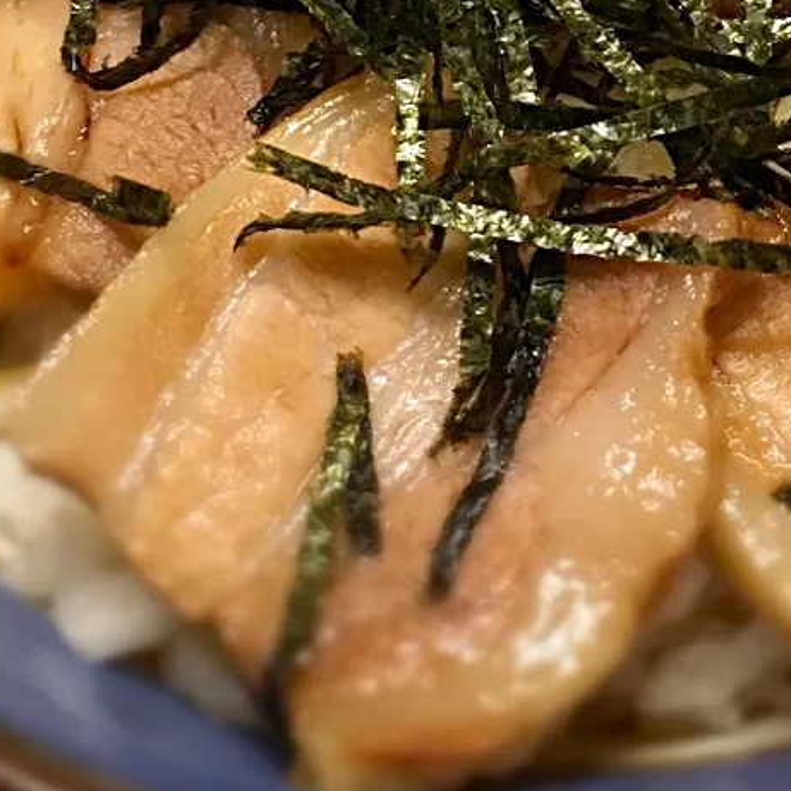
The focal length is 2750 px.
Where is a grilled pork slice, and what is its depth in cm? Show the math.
Location: (251, 450)
Edges: (98, 306), (639, 621)
Size in pixels = √((639 − 98)² + (621 − 306)²) = 626 px
Real size ≈ 5.4 cm
Depth = focal length × real size ÷ size in pixels = 2750 × 5.4 ÷ 626 = 23.7 cm
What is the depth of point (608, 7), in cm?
27.2
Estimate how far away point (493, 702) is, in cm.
21.9
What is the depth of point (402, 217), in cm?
24.9
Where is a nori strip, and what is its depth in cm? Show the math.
Location: (323, 534)
Edges: (275, 731), (357, 354)
Size in pixels = √((357 − 275)² + (731 − 354)²) = 386 px
Real size ≈ 3.3 cm
Depth = focal length × real size ÷ size in pixels = 2750 × 3.3 ÷ 386 = 23.5 cm
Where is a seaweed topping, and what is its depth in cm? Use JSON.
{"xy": [536, 0], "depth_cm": 27.1}
